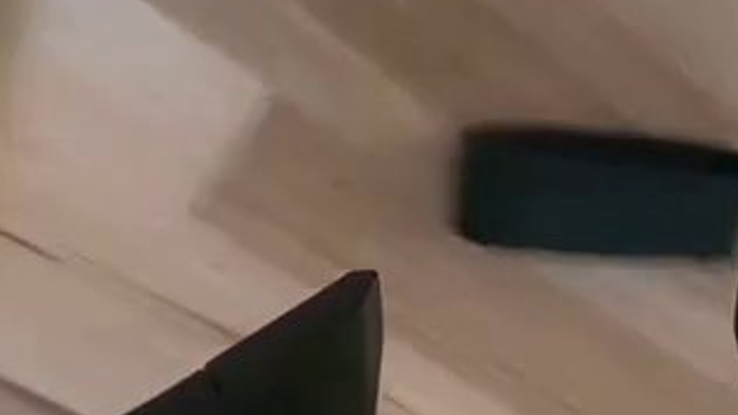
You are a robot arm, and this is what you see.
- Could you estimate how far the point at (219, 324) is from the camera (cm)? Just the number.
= 17
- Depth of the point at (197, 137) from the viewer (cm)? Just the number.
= 16
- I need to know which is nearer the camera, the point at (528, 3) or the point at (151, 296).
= point at (528, 3)
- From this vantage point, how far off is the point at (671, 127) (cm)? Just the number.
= 15
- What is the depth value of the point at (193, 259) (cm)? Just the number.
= 17
